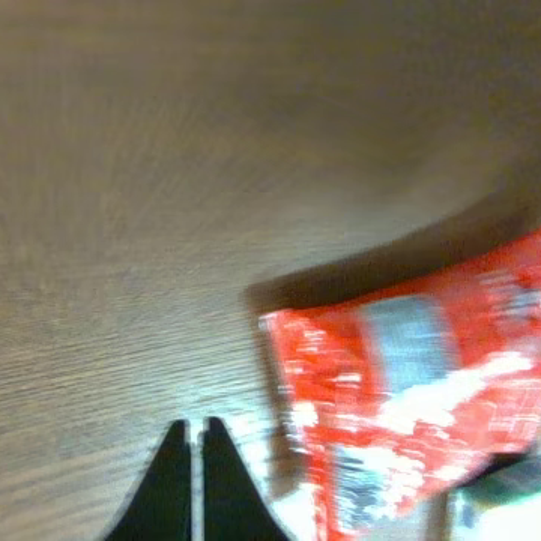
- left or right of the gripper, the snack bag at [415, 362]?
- right
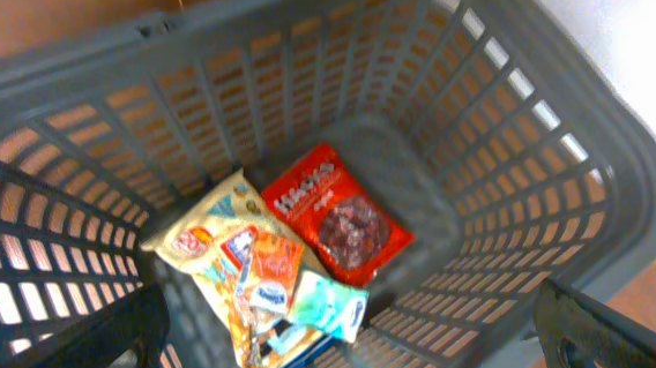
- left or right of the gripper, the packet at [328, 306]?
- left
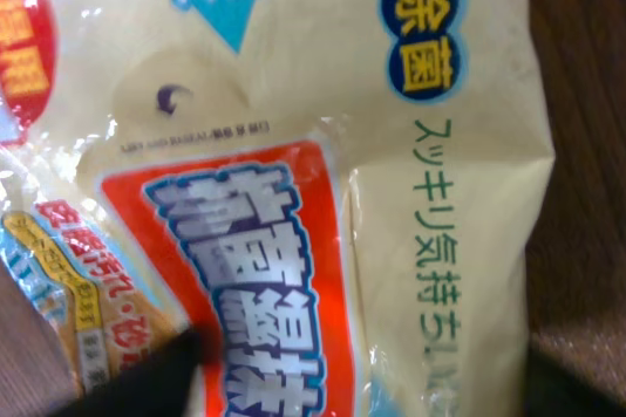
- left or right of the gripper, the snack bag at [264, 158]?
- left
